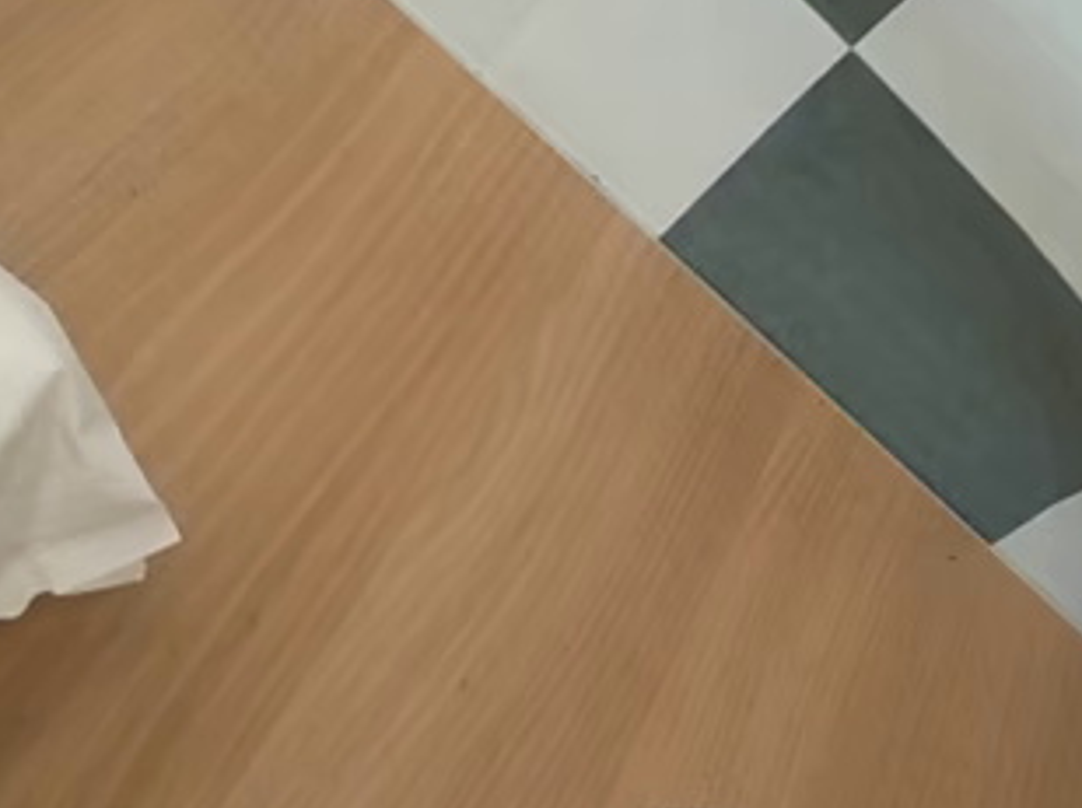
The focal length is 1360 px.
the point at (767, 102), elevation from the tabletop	5.1 cm
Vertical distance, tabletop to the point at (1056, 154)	10.1 cm
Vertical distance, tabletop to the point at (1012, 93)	10.3 cm
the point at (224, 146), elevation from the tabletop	0.0 cm
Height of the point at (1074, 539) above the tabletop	2.3 cm
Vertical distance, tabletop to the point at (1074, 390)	5.9 cm
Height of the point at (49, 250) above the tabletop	0.0 cm
